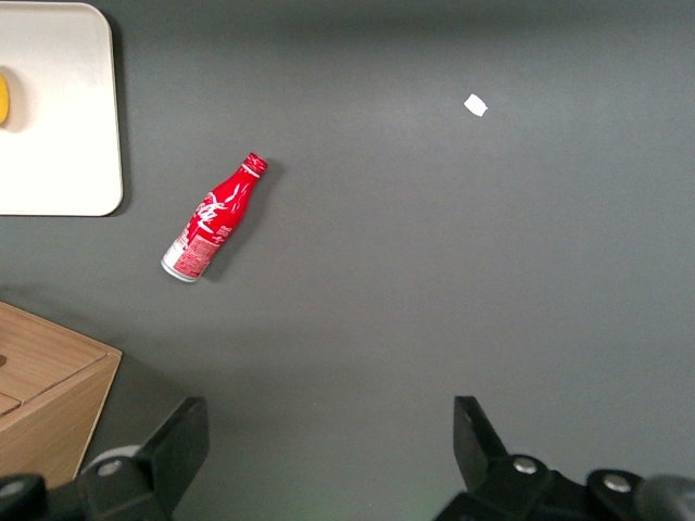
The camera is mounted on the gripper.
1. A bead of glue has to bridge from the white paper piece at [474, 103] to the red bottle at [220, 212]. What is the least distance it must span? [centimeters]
Approximately 27.2 cm
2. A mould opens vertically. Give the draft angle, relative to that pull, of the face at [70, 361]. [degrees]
Approximately 2°
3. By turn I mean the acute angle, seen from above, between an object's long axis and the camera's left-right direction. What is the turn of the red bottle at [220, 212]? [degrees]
Approximately 52°
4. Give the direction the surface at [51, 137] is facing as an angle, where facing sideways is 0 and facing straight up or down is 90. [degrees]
Approximately 89°
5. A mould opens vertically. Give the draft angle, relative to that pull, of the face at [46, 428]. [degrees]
Approximately 0°
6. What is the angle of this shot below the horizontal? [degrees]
Approximately 82°
